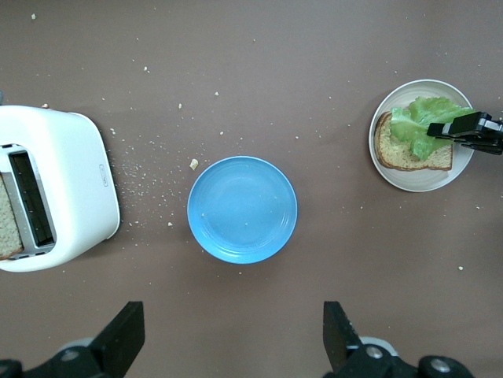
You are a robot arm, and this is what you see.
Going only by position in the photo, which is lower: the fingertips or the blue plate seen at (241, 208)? the fingertips
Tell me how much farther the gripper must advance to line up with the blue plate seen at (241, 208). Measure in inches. 15.9 inches
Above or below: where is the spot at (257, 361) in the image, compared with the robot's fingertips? below
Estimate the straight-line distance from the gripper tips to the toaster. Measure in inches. 14.0 inches
